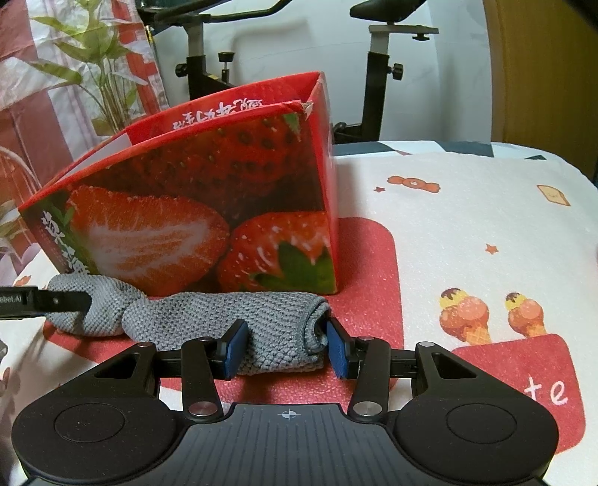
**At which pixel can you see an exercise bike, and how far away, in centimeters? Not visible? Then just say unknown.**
[378, 67], 62 centimetres

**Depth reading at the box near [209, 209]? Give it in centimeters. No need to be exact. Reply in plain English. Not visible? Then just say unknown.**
Maybe 15 centimetres.

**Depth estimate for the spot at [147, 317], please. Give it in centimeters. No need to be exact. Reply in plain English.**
It's 17 centimetres away.

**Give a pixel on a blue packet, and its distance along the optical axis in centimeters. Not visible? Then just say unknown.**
unknown

